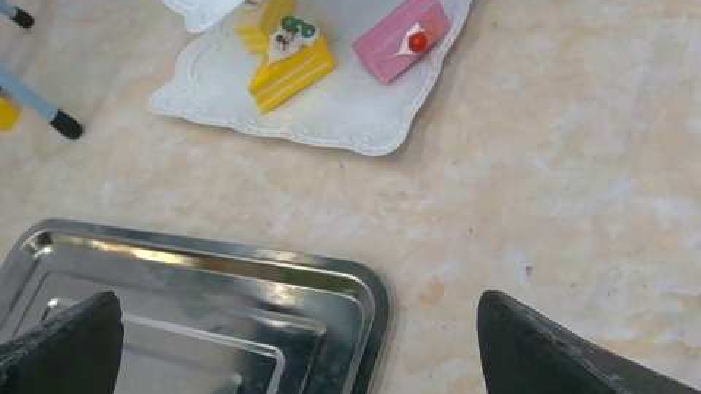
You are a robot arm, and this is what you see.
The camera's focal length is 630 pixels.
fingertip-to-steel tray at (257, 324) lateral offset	0.03 meters left
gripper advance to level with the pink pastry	0.31 meters
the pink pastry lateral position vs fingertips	0.07 meters right
